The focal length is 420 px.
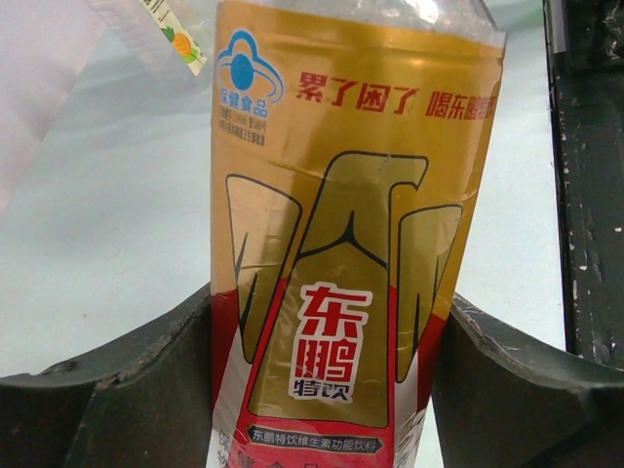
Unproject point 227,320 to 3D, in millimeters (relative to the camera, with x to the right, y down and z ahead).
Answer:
(-20, 20, 99)

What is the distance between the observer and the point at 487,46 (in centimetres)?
7.2

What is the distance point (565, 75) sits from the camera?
35.9cm

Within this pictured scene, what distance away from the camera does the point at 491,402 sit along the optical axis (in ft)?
0.146

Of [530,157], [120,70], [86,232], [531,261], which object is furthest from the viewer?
[120,70]

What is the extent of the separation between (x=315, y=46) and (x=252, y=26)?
12 mm

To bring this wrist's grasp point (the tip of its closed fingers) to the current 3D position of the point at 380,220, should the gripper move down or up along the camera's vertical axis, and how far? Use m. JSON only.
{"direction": "up", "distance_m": 0.021}

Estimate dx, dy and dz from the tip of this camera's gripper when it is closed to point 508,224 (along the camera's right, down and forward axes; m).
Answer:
(0.149, -0.025, 0.173)

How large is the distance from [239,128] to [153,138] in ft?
1.729

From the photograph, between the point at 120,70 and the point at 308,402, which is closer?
the point at 308,402

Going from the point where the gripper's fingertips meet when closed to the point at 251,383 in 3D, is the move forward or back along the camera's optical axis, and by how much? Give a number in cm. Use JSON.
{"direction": "back", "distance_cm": 4.9}

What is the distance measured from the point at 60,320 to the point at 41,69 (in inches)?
18.07

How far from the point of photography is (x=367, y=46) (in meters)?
0.066

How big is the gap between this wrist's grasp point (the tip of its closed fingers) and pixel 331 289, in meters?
0.063

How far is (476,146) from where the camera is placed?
82mm

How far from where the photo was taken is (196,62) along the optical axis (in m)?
0.534

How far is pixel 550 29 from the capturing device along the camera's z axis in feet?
1.290

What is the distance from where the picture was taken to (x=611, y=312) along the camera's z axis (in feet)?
0.870

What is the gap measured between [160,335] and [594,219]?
12.50 inches

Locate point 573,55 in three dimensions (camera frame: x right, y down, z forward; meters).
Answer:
(0.232, -0.159, 0.356)

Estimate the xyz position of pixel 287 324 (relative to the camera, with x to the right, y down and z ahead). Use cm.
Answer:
(-0.5, 1.9, 9.1)

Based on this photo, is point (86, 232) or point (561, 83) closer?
point (561, 83)

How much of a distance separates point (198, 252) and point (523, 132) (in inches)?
12.93

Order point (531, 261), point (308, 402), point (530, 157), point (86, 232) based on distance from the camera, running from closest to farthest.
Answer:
point (308, 402), point (531, 261), point (530, 157), point (86, 232)

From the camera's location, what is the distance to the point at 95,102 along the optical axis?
2.178ft

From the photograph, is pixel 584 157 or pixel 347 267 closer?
pixel 347 267

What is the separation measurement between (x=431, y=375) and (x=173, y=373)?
0.149 ft
